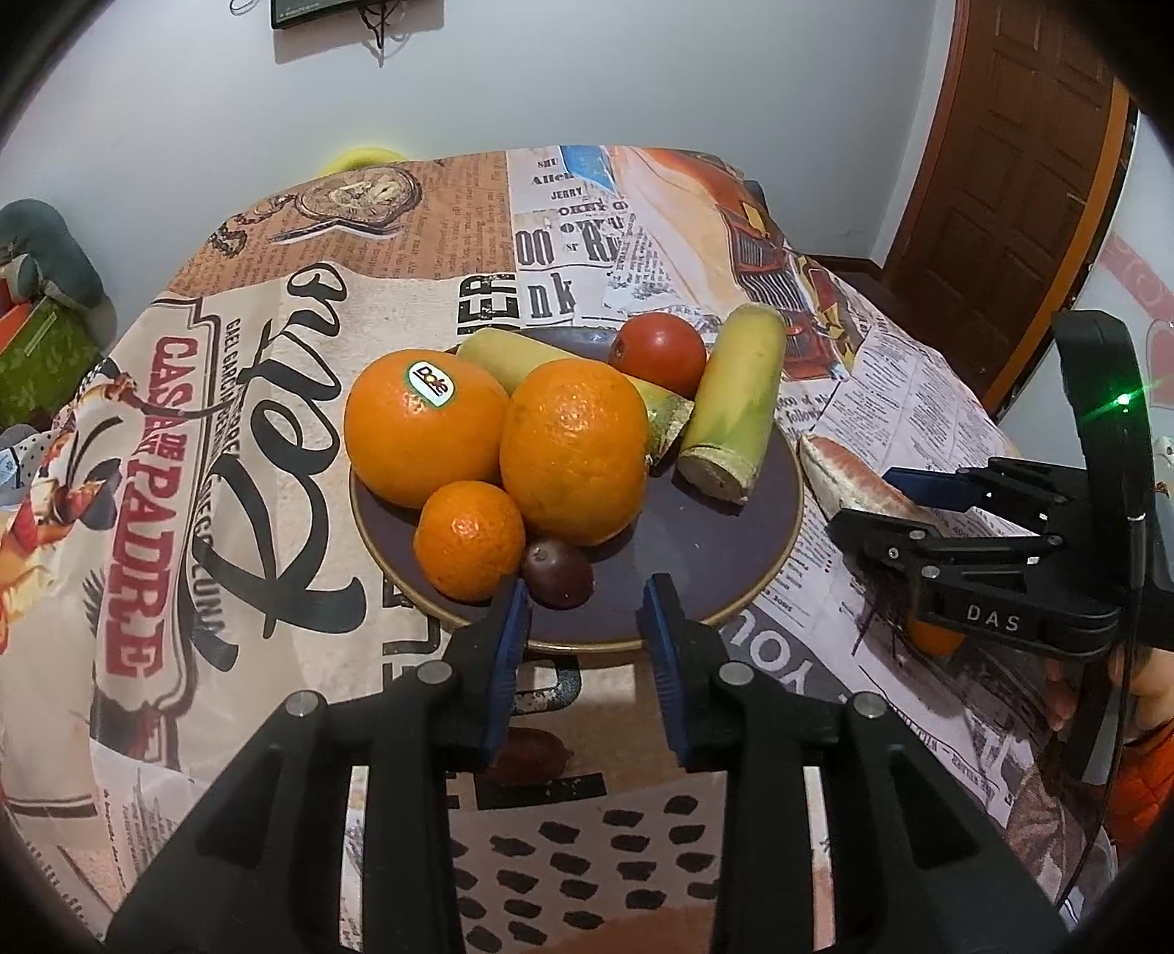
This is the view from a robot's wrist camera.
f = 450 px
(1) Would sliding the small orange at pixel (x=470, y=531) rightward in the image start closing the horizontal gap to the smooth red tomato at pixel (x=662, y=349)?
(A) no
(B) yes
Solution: (B)
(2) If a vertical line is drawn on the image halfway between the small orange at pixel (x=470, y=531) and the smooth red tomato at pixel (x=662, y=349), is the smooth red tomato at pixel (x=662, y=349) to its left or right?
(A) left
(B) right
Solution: (B)
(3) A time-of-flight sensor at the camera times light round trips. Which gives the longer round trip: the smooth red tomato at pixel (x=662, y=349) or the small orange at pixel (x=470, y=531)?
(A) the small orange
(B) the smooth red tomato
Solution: (B)
